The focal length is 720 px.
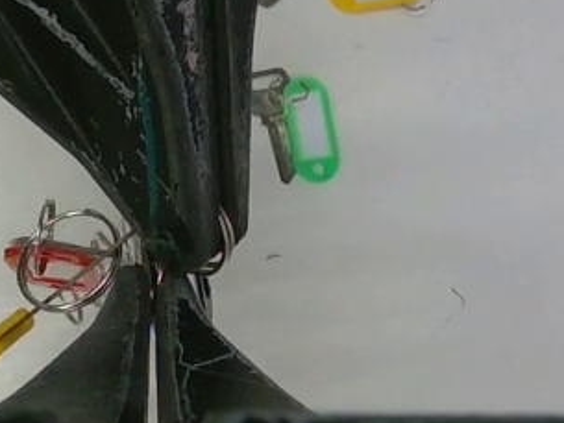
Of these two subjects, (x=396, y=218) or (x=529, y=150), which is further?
(x=529, y=150)

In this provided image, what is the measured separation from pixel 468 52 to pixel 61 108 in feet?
0.91

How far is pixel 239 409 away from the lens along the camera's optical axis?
7.9cm

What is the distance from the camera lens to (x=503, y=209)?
0.36 meters

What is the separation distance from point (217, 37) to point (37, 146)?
0.677ft

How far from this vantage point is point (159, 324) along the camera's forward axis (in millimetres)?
110

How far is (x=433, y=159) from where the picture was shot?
0.35 meters

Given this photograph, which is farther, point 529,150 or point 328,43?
point 529,150

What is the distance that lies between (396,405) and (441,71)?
0.16 m

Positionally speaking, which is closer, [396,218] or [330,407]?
[330,407]

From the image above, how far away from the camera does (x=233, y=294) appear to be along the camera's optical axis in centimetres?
31.2

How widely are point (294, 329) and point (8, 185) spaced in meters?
0.14

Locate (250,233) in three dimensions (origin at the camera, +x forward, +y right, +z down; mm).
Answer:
(318, -15, 10)

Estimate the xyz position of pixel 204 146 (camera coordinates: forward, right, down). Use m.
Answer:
(0.114, -0.012, -0.010)

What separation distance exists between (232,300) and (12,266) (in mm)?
94

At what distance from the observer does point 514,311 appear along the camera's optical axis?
35.3 centimetres

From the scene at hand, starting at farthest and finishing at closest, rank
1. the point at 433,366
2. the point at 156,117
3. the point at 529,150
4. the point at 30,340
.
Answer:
the point at 529,150, the point at 433,366, the point at 30,340, the point at 156,117

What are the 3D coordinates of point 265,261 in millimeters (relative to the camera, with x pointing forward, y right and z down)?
(318, -8, 22)

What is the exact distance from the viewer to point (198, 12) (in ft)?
0.34

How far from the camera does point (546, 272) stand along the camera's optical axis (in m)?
0.36

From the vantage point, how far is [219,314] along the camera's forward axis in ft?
1.01

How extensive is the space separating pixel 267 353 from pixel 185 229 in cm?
20.3

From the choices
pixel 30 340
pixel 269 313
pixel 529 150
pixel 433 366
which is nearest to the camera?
pixel 30 340
